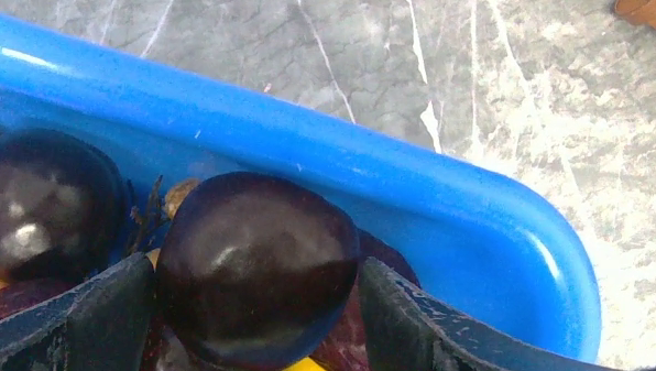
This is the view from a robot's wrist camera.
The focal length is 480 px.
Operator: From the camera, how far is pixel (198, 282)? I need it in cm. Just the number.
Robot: 12.3
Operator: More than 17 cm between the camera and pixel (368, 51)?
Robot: yes
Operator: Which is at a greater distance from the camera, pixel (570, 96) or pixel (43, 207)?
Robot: pixel (570, 96)
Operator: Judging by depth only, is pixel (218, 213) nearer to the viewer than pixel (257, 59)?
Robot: yes
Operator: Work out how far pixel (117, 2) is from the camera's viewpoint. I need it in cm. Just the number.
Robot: 24.0
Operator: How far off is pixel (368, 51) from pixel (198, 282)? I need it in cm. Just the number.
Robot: 17.9
